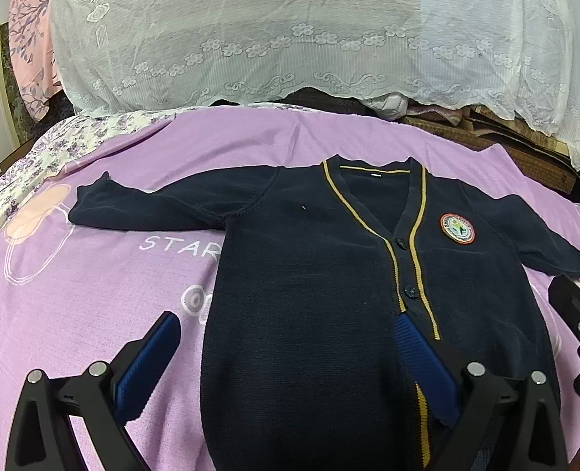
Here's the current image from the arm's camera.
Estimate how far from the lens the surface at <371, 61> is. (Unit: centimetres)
roughly 49.2 centimetres
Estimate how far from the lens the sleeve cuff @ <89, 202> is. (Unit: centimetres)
roughly 27.4 centimetres
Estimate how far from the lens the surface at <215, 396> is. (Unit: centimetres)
roughly 13.8 centimetres
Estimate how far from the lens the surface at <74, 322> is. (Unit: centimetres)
roughly 15.9 centimetres
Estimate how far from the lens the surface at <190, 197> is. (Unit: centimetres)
roughly 27.9 centimetres
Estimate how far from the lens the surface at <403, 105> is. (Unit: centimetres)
roughly 54.3 centimetres
